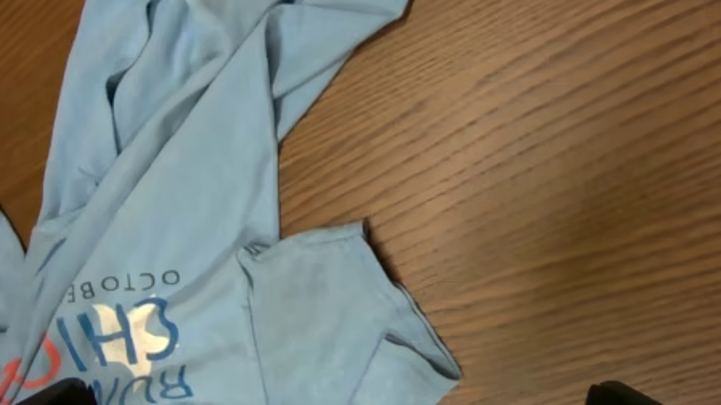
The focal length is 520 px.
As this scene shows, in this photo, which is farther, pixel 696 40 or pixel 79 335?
pixel 79 335

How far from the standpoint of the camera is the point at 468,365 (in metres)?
0.341

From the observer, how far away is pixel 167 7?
371 mm

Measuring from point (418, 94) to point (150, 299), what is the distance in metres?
0.265

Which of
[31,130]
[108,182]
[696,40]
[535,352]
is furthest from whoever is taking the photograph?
[31,130]

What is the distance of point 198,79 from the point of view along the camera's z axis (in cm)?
36.4

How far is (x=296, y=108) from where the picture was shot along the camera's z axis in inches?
14.03

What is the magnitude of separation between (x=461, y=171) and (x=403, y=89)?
0.064 meters

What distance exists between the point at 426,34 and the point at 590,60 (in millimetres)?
97

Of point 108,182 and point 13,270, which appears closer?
point 108,182

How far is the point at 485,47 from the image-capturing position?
32.2 centimetres

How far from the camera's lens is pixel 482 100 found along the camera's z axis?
1.065 ft

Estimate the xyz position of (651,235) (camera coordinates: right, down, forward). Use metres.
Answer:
(0.166, 0.019, 0.304)

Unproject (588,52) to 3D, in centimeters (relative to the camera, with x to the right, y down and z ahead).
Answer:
(13.0, -8.6, 30.5)

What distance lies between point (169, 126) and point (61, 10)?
14.0 cm

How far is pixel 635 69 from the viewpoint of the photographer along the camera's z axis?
0.299 metres

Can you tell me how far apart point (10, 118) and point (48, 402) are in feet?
1.496

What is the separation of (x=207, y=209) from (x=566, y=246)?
0.249m

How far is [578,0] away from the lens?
11.98 inches

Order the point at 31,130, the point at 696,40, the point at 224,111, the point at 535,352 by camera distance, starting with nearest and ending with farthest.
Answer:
the point at 696,40
the point at 535,352
the point at 224,111
the point at 31,130

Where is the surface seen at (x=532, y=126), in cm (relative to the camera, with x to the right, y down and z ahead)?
(10.3, -4.6, 31.8)

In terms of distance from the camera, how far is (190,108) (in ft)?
1.255

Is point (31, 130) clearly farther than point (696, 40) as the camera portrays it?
Yes
